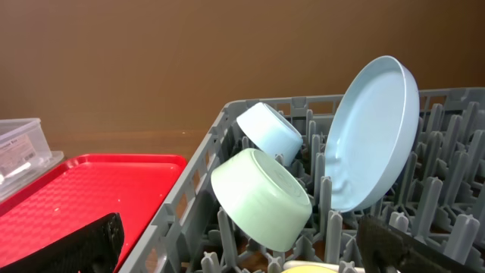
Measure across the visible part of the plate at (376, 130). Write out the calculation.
Real span ≈ 16.6 cm
Edges: (348, 211), (395, 59)
Span in pixels = sqrt((395 - 348)^2 + (211 - 59)^2) = 159 px
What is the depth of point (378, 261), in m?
0.08
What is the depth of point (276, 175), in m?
0.26
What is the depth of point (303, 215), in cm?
23.9
